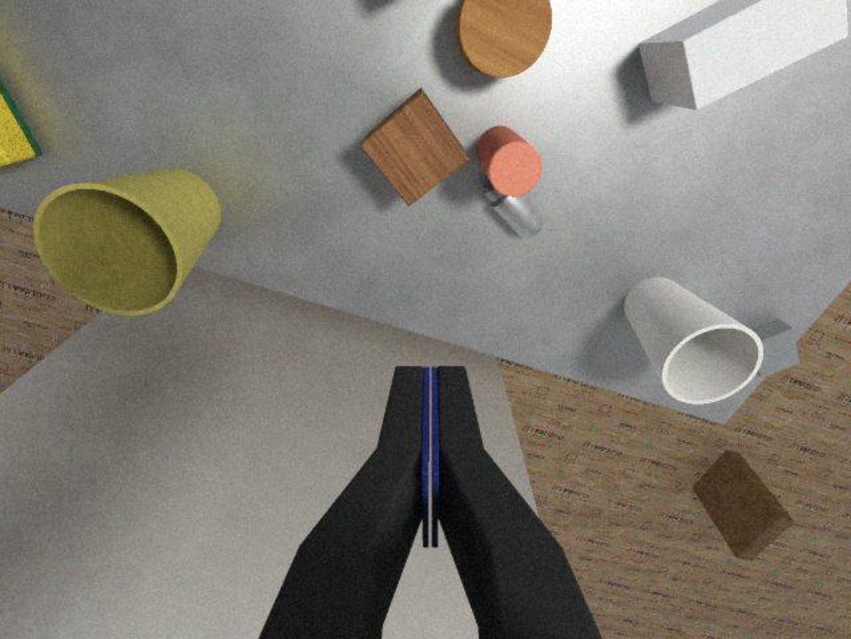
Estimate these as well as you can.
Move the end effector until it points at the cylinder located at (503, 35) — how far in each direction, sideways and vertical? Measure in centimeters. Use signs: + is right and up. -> +4.1, +8.5
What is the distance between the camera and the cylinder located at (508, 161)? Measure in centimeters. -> 27.2
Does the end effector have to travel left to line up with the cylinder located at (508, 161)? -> nope
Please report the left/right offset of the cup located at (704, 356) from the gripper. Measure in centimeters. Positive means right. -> +21.0
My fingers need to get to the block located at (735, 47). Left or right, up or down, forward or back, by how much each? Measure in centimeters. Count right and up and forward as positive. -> +16.6, +7.9, +20.2
